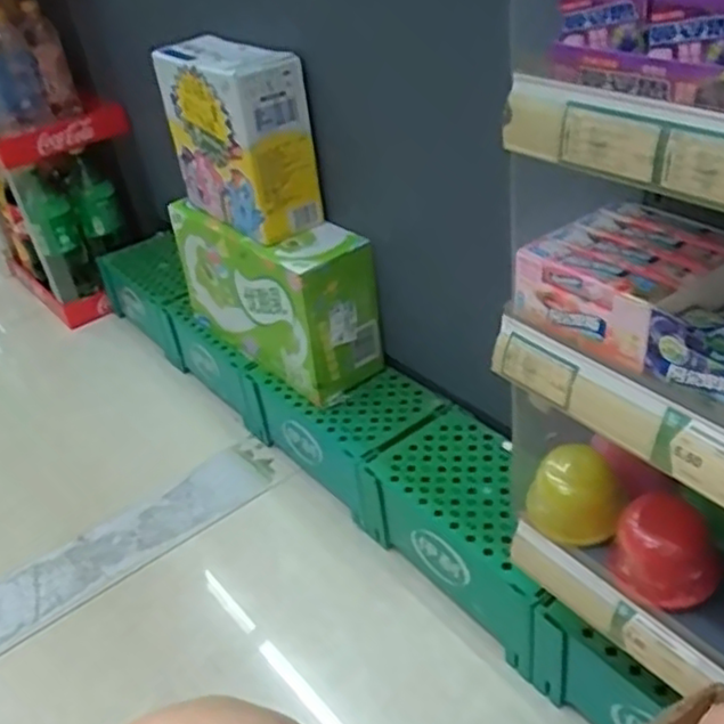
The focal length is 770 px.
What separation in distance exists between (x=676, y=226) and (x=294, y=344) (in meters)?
0.546

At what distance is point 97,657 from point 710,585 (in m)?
0.669

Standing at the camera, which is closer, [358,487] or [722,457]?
[722,457]

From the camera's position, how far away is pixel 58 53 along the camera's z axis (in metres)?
1.350

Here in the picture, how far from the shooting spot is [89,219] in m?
1.412

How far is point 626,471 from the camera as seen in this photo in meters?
0.685

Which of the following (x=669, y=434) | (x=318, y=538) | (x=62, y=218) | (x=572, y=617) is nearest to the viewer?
(x=669, y=434)

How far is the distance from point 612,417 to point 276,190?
595 mm

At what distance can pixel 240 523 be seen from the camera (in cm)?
103.0

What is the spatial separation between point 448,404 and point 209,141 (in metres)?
0.459

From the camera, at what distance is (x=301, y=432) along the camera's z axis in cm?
104.4

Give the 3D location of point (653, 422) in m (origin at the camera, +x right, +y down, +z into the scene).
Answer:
(0.184, 0.038, 0.483)

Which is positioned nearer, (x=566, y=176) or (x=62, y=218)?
(x=566, y=176)

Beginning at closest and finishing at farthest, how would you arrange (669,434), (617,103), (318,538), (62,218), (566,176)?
(617,103), (669,434), (566,176), (318,538), (62,218)

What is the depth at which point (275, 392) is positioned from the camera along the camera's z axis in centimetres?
108.2

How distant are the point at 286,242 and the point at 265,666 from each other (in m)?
0.504

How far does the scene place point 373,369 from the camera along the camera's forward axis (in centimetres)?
105.5

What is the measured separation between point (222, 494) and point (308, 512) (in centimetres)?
12.3

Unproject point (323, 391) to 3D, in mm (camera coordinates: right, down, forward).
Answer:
(-51, 39, 1017)

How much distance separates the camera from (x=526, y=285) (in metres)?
0.552

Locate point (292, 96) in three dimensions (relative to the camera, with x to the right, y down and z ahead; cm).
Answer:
(-8.5, -32.3, 93.1)

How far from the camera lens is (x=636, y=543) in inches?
23.18

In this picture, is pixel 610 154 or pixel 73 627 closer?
pixel 610 154
